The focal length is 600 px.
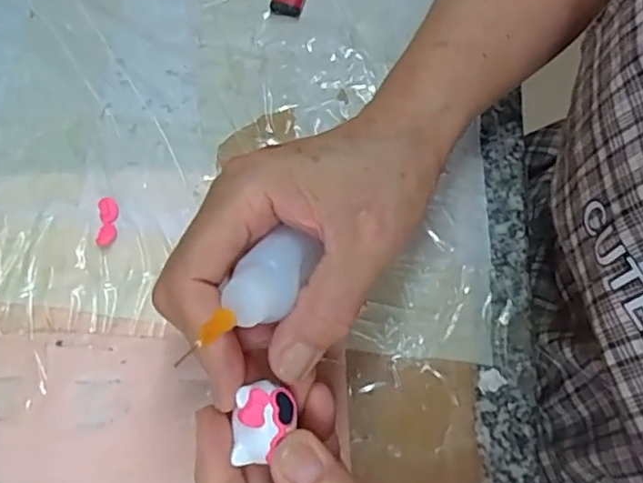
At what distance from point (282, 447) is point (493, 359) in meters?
0.12

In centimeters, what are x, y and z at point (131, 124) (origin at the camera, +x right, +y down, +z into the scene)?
(-10.3, -6.4, 31.6)

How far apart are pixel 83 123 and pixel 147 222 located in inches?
2.86

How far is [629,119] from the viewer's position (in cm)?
21.8

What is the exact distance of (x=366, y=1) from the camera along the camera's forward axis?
35.5 cm

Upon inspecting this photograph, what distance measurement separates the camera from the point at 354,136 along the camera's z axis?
224 millimetres

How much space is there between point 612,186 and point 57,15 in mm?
318

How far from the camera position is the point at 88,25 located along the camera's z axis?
0.34 metres

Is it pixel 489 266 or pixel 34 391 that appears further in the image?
pixel 489 266

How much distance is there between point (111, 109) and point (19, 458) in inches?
6.83

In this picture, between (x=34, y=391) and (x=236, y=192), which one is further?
(x=34, y=391)

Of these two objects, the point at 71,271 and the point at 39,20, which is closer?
the point at 71,271

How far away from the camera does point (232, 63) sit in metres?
0.33

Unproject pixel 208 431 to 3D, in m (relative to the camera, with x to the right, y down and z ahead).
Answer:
(-0.037, 0.061, 0.204)

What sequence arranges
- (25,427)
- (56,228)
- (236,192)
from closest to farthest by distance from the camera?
(236,192) < (25,427) < (56,228)

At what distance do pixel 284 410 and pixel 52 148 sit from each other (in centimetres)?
19.7

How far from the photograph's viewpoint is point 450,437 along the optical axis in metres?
0.27

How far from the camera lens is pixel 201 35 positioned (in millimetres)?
340

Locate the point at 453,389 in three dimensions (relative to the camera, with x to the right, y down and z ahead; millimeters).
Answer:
(56, 63, 273)

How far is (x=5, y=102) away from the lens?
32.0 centimetres

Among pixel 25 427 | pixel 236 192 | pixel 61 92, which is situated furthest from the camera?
pixel 61 92

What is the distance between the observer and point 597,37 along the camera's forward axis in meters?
0.26

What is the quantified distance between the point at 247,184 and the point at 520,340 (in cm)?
15.7
